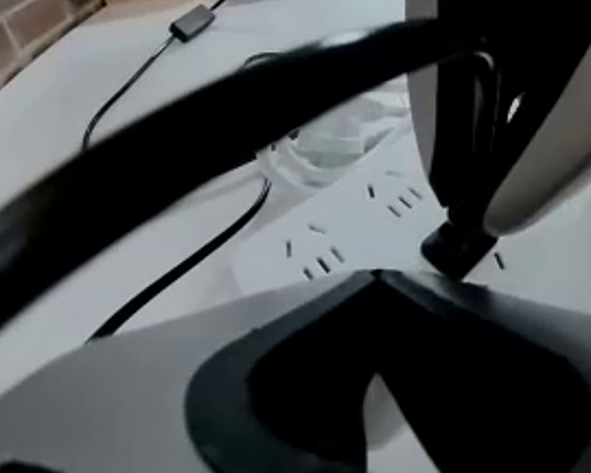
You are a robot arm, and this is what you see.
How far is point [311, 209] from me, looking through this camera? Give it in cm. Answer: about 14.1 cm
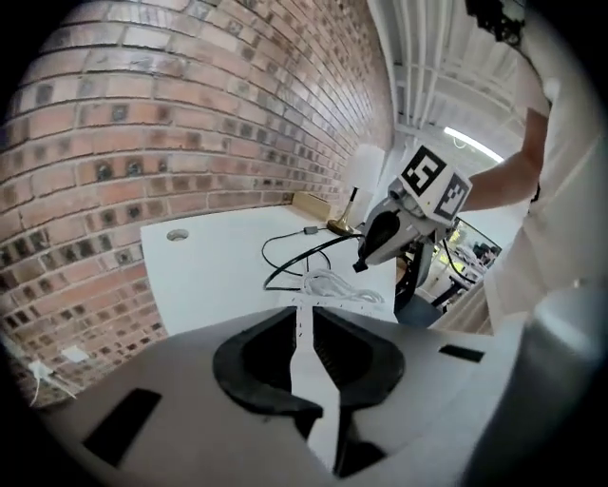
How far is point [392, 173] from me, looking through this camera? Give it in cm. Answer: about 312.7 cm
